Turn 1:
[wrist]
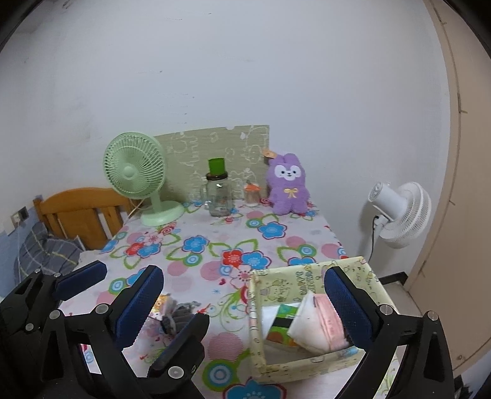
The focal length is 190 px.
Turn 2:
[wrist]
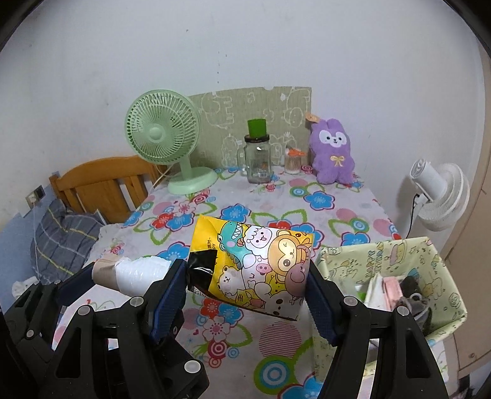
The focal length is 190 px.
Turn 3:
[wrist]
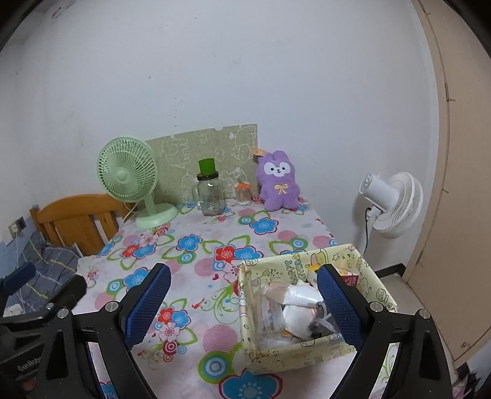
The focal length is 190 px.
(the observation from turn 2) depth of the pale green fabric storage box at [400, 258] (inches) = 8.3
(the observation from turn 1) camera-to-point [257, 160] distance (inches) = 28.4
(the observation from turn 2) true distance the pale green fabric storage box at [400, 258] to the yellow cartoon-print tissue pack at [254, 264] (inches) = 10.1
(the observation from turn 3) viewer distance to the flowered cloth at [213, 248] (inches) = 19.0
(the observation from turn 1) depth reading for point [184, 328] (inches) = 3.2
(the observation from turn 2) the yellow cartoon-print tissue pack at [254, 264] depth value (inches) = 3.8
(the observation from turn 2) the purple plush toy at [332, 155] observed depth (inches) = 20.6
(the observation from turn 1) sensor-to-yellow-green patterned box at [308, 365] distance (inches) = 5.3
